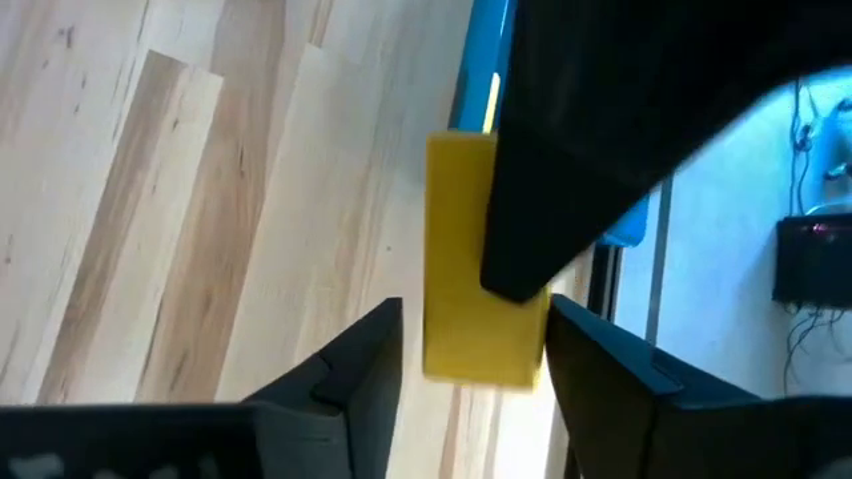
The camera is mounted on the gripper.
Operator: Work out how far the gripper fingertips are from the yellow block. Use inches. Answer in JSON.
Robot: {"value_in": 0.3}
